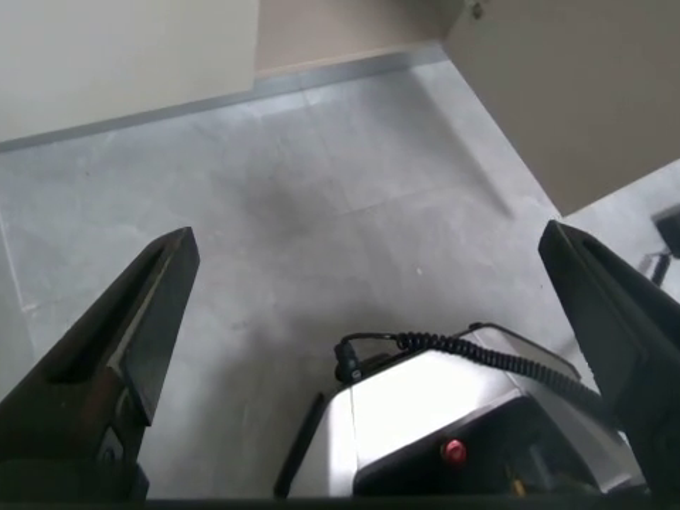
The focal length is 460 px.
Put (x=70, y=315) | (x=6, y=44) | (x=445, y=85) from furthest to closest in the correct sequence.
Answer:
1. (x=445, y=85)
2. (x=70, y=315)
3. (x=6, y=44)

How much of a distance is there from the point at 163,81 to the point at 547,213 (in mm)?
727

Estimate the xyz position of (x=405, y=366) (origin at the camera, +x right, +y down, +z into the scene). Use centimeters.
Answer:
(7.7, 13.0, 53.8)

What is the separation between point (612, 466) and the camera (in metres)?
0.574

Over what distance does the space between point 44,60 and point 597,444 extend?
0.814 m

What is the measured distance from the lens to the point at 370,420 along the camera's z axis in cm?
51.5

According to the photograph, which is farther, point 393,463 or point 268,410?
point 268,410

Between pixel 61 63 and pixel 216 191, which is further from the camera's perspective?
pixel 216 191

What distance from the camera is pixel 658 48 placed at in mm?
534

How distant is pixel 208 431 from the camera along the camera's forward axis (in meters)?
0.696

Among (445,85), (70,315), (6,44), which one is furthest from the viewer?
(445,85)

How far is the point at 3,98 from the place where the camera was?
0.547 m

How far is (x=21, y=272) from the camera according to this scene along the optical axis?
2.238 ft

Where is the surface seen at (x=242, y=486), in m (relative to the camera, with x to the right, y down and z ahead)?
(-0.147, 0.351, 0.689)

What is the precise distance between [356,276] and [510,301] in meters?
0.302

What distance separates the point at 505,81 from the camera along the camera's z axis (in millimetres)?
728

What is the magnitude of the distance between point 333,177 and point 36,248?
0.493 meters

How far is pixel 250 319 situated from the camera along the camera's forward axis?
742 mm

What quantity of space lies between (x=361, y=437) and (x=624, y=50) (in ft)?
1.841

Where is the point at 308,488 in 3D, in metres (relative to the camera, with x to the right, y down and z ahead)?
(-0.034, 0.249, 0.487)

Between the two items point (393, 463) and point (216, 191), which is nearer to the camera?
point (393, 463)

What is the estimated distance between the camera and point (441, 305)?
32.55 inches

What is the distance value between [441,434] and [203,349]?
0.385 m
